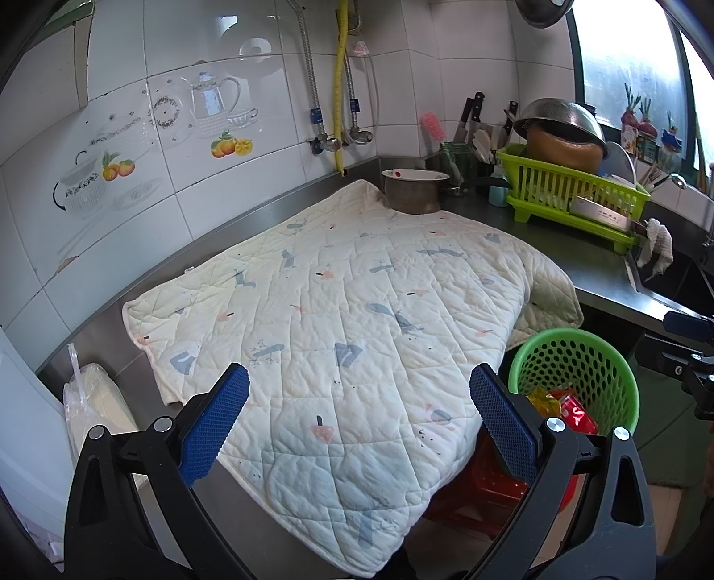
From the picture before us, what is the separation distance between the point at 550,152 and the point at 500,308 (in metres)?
0.416

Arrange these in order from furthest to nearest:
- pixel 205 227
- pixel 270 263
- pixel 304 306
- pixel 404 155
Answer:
1. pixel 404 155
2. pixel 270 263
3. pixel 205 227
4. pixel 304 306

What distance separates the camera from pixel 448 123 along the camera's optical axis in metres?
0.834

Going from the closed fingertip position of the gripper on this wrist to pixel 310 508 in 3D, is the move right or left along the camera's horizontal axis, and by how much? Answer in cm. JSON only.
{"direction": "left", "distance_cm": 4.7}

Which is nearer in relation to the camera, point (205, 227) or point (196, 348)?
point (196, 348)

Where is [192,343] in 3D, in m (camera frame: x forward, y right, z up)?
(0.393, -0.279, -0.092)

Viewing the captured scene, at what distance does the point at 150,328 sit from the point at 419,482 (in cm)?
48.8

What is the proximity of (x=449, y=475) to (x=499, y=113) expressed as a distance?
0.987 meters

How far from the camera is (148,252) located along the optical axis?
401mm

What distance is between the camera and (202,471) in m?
0.063

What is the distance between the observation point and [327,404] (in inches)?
11.67

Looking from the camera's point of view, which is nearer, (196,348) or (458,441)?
(458,441)

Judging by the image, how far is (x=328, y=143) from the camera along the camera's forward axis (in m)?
0.610

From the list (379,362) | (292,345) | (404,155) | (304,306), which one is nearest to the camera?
(379,362)

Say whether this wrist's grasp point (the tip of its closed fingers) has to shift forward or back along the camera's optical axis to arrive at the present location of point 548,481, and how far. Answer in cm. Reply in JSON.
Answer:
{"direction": "back", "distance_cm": 8.8}

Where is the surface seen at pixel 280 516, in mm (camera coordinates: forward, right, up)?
(190, -77, -222)

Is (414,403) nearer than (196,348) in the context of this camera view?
Yes

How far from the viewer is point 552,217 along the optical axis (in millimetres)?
542

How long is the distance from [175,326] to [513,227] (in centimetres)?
77.7

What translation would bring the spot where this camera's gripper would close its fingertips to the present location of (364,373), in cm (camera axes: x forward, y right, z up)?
(19.6, 0.7, -7.0)

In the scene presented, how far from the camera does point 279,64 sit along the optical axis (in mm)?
462

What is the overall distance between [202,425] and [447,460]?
0.824 feet

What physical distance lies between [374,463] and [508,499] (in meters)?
0.428

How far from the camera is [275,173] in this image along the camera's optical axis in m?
0.581

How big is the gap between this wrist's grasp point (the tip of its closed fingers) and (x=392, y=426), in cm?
17.8

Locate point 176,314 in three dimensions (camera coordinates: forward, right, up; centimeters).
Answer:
(43.7, -34.7, -4.9)

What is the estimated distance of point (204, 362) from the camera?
1.179 feet
